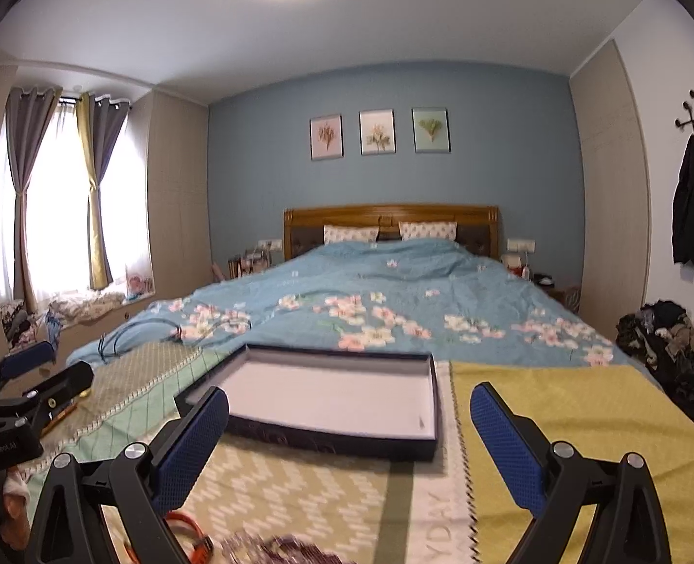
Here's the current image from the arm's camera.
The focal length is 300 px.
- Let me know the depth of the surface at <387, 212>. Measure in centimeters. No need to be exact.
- The depth is 238 centimeters.
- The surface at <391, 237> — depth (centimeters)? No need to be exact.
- Estimated at 232 centimeters.
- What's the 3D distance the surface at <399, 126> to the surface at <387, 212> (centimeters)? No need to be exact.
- My estimate is 78 centimeters.
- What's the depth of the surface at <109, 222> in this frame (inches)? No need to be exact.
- Its depth is about 79 inches.
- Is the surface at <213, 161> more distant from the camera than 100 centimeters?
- Yes.
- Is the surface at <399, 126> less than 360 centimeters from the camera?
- Yes.
